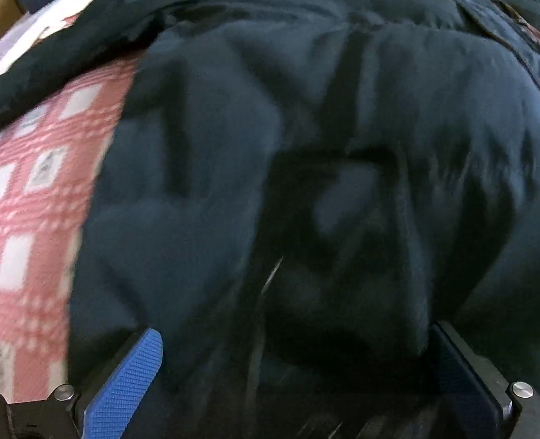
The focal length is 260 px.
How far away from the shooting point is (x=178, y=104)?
11.9 centimetres

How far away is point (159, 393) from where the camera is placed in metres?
0.085

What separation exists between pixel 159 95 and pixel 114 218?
6.9 centimetres

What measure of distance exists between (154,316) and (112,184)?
0.065 metres

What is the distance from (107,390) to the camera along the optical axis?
5.8 cm

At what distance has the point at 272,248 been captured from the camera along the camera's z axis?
0.098m

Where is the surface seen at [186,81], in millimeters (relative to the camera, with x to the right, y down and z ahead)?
(-44, -71, 121)

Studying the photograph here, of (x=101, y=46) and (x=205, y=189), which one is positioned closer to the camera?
(x=205, y=189)

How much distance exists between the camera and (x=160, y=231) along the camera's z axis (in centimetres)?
10.2

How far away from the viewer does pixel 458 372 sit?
2.43 inches

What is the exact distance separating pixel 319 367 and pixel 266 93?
0.381 feet

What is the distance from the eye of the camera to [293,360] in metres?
0.086

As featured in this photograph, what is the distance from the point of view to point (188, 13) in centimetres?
15.7

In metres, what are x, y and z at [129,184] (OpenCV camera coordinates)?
(-0.065, -0.016, 0.112)

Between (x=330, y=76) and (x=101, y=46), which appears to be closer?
(x=330, y=76)

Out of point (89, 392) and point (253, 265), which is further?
point (253, 265)
